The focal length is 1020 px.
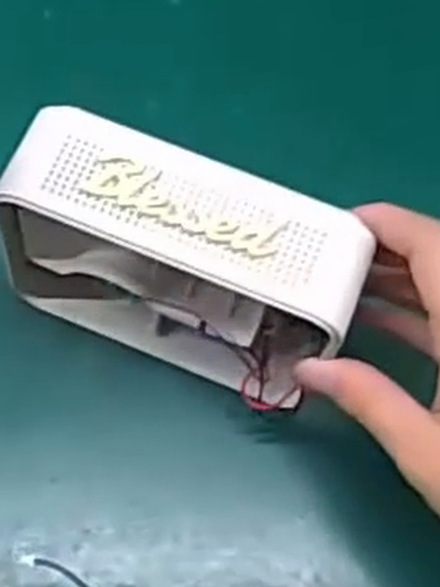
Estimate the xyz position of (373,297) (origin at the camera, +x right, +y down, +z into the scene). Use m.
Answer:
(0.057, 0.002, 0.390)

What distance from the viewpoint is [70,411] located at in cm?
40.3

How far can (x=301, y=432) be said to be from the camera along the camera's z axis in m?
0.41

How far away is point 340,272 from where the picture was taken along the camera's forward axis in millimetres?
335

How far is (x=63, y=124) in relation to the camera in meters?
0.34

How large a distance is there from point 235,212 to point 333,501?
13.2cm

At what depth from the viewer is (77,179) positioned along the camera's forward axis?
0.33 m

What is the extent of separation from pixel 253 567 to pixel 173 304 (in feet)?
0.35

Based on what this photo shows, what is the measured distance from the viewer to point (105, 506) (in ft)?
1.28

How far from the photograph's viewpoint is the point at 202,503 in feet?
1.30

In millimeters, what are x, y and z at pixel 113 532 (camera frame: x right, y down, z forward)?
(-41, 92, 388)

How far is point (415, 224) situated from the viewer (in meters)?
0.33

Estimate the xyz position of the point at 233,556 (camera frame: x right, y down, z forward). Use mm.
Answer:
(5, 100, 389)

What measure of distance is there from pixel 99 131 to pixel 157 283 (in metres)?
0.06

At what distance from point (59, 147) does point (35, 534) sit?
0.15m

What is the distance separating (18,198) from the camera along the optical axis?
334mm
